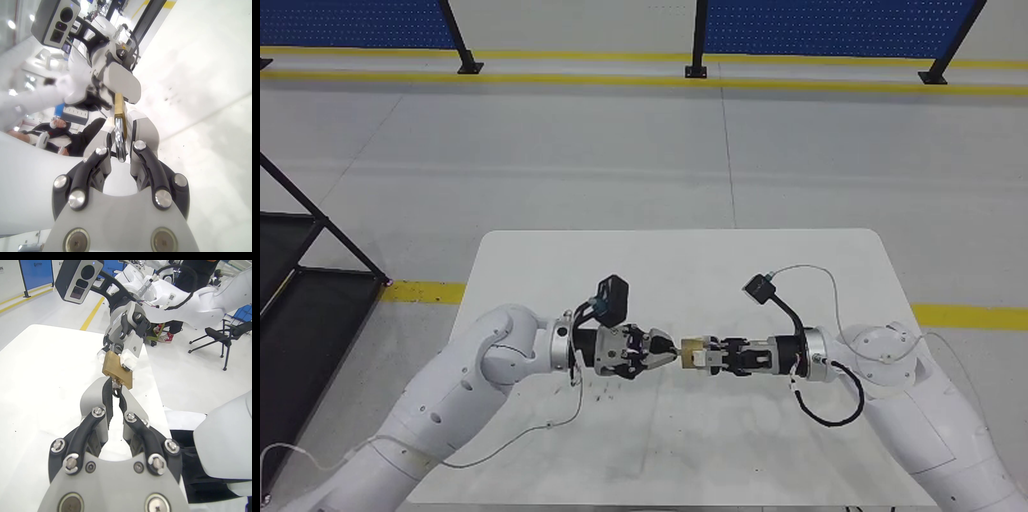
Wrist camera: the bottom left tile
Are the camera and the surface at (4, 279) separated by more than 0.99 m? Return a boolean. true
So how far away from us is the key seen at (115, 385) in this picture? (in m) ~0.133 m
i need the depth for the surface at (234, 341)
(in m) ~3.210 m
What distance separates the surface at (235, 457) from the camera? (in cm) ~24.5 cm
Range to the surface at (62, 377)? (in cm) ~35.4 cm
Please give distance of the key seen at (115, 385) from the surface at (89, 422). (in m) ~0.062 m
